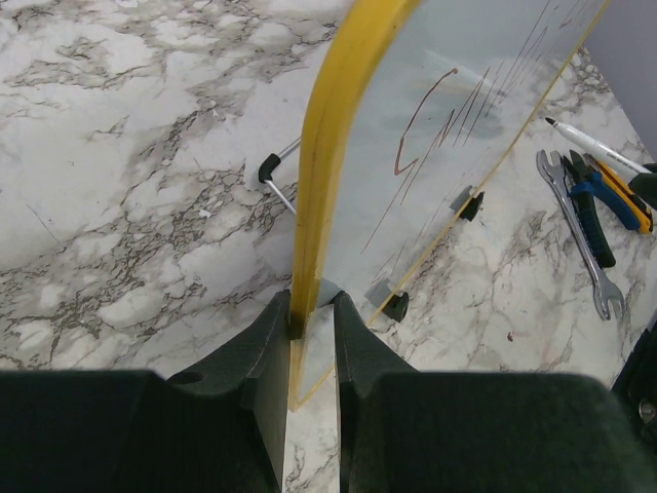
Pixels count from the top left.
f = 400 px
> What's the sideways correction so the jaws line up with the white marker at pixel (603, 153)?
18.9 cm right.
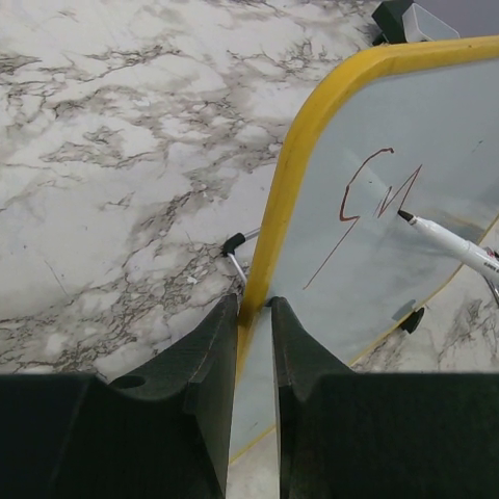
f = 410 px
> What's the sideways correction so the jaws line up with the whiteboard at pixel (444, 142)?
7.3 cm right.
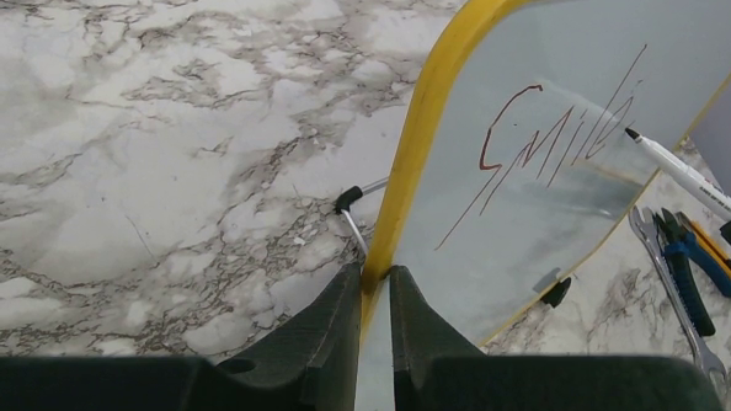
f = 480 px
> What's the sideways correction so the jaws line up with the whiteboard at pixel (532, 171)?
5.7 cm right.
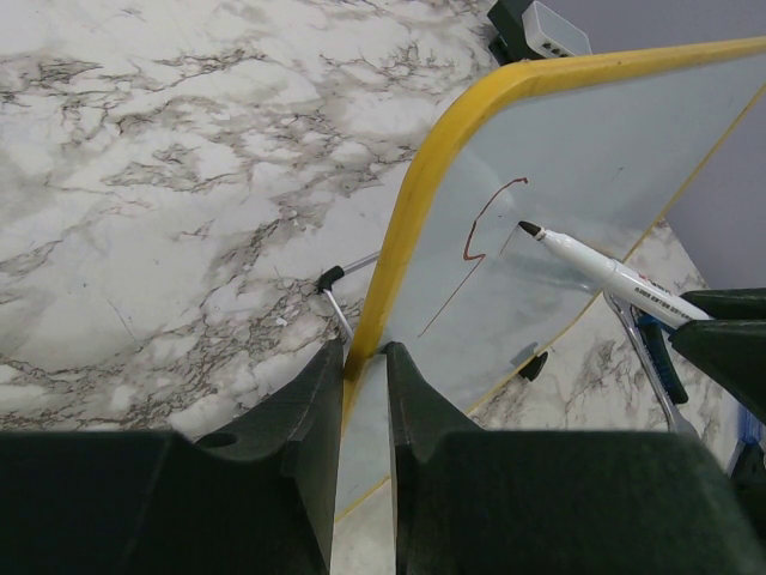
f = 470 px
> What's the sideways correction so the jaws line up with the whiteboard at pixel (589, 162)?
7.6 cm right.
